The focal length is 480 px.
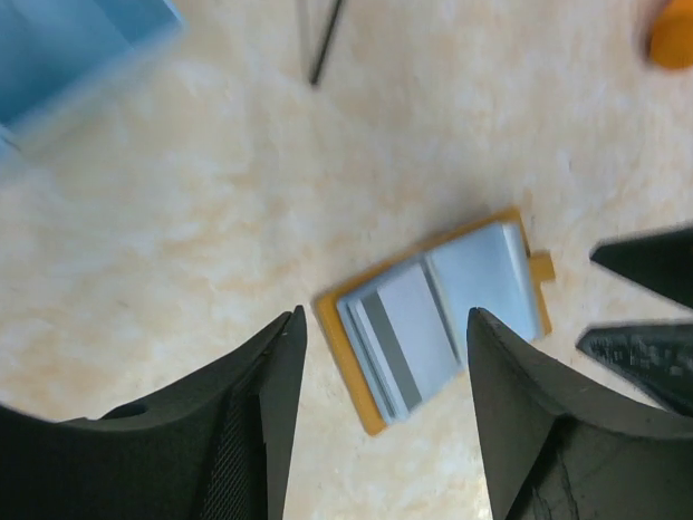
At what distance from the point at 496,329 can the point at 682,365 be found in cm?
10.6

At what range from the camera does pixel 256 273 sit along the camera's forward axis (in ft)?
0.91

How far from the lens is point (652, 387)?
18.3cm

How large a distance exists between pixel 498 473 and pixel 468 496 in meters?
0.30

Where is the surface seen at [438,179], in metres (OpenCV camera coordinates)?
(0.063, -0.055, 0.324)

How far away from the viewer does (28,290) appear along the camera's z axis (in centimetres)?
23.3

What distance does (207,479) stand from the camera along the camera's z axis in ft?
0.23

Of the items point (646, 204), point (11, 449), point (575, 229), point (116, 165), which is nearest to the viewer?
point (11, 449)

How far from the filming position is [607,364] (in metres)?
0.19

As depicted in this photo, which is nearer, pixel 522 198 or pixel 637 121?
pixel 522 198

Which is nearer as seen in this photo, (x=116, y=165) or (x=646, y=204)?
(x=116, y=165)

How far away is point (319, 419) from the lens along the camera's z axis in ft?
1.00

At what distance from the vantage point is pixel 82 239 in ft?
0.79

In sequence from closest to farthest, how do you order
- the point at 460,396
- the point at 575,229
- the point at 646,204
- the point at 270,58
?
1. the point at 270,58
2. the point at 460,396
3. the point at 575,229
4. the point at 646,204

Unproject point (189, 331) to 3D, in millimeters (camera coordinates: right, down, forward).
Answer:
(-84, 39, 265)

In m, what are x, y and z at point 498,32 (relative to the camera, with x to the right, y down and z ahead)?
(0.108, -0.162, 0.334)

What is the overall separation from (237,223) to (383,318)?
0.343 ft

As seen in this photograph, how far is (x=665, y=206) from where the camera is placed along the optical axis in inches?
17.36

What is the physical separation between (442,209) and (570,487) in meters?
0.28

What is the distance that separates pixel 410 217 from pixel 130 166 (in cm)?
16.6

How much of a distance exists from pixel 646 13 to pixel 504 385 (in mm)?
456

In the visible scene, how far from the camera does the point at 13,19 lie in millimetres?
218

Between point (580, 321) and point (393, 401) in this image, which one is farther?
point (580, 321)
